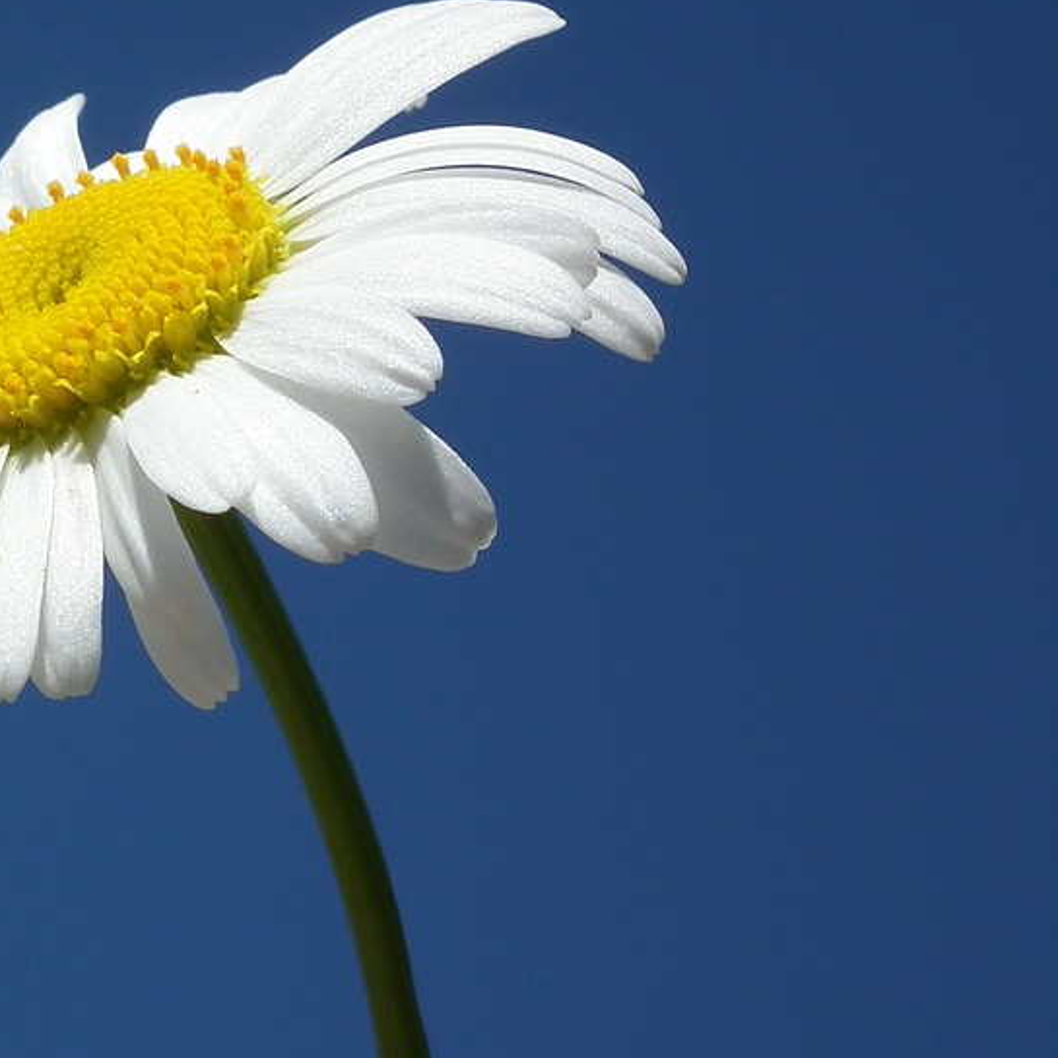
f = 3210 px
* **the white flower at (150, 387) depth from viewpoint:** 11.1 cm
